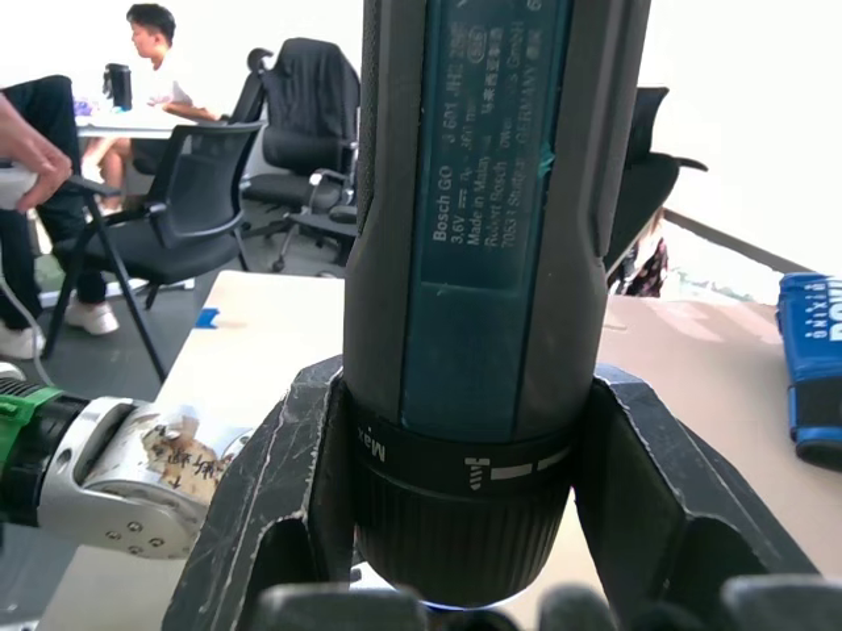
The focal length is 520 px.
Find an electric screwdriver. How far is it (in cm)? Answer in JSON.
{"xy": [497, 101], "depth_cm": 5.8}
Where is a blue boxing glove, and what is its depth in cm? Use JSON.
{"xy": [811, 296], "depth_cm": 53.9}
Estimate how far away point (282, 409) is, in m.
0.070
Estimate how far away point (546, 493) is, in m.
0.075
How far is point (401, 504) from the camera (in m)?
0.073
